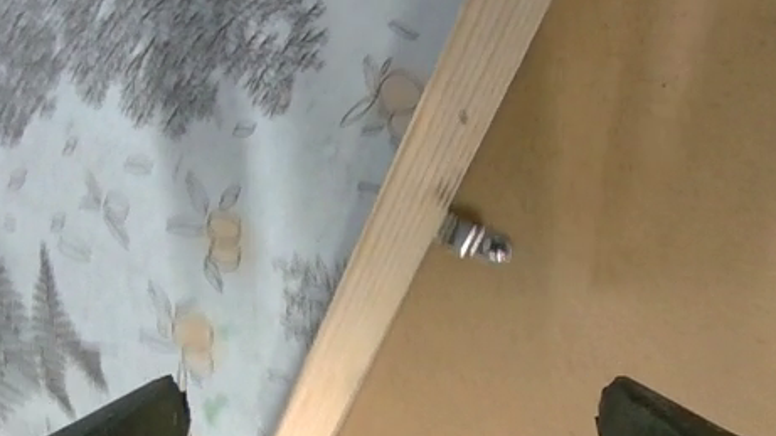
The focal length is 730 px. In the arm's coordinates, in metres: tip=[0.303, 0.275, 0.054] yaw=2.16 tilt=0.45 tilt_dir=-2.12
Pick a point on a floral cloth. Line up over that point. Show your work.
Floral cloth: at (47, 101)
Spot straight below the gripper: (423, 307)
Gap right in the image ~ -0.101 m
Gap up in the image ~ 0.047 m
Image right, in the arm's axes = (cos(yaw), sin(yaw)) = (cos(2.16), sin(2.16)) = (-0.556, 0.831)
Image up, in the arm's axes = (-sin(yaw), cos(yaw)) = (-0.831, -0.556)
Move = gap right * image right + gap up * image up = -0.101 * (-0.556, 0.831) + 0.047 * (-0.831, -0.556) = (0.017, -0.110) m
New position = tip + move = (0.303, 0.275) + (0.017, -0.110) = (0.320, 0.165) m
Distance to move = sqrt(0.017**2 + (-0.110)**2) = 0.111 m
Lined up already (within 0.02 m)? 0.111 >= 0.02, so no
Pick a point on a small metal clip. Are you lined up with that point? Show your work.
Small metal clip: at (473, 241)
Spot straight below the gripper: (423, 307)
Gap right in the image ~ 0.011 m
Gap up in the image ~ 0.019 m
Image right, in the arm's axes = (cos(yaw), sin(yaw)) = (cos(2.16), sin(2.16)) = (-0.556, 0.831)
Image up, in the arm's axes = (-sin(yaw), cos(yaw)) = (-0.831, -0.556)
Move = gap right * image right + gap up * image up = 0.011 * (-0.556, 0.831) + 0.019 * (-0.831, -0.556) = (-0.022, -0.001) m
New position = tip + move = (0.303, 0.275) + (-0.022, -0.001) = (0.281, 0.274) m
Distance to move = sqrt((-0.022)**2 + (-0.001)**2) = 0.022 m
Lined up (within 0.02 m)? 0.022 >= 0.02, so no
